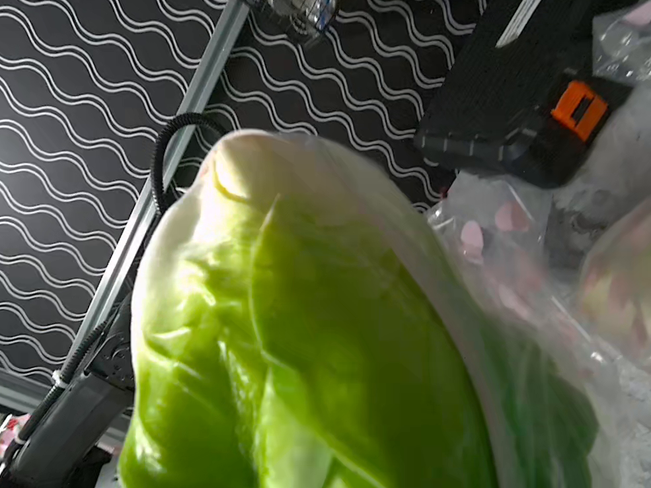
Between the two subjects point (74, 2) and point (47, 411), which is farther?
point (74, 2)

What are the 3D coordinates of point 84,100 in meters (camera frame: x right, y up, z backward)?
(-0.337, 0.185, -0.615)

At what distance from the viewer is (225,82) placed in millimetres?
661

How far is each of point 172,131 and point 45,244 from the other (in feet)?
0.86

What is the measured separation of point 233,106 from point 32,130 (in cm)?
28.2

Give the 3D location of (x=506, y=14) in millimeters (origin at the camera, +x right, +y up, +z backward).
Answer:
(239, 284, -641)

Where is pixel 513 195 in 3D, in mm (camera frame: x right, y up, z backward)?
(227, 53, -568)

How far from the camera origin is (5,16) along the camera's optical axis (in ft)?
1.88

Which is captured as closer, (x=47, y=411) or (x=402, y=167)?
(x=47, y=411)

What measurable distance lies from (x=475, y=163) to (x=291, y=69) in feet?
0.99

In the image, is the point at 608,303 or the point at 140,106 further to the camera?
the point at 140,106

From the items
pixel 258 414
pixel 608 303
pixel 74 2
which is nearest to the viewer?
pixel 258 414

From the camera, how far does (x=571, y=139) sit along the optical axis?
481 mm

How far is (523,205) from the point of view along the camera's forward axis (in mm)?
545

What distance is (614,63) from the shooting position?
36.6 cm

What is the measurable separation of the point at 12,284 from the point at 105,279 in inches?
5.55

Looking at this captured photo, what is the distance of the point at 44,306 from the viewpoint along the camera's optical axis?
66.6 centimetres

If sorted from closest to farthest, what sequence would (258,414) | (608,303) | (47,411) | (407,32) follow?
(258,414), (608,303), (47,411), (407,32)

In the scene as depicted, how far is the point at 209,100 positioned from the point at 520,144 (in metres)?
0.41

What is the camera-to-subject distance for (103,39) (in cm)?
60.5

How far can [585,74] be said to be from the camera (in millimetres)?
468

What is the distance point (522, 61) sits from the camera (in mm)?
546

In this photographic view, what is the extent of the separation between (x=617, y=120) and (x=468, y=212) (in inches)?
7.64
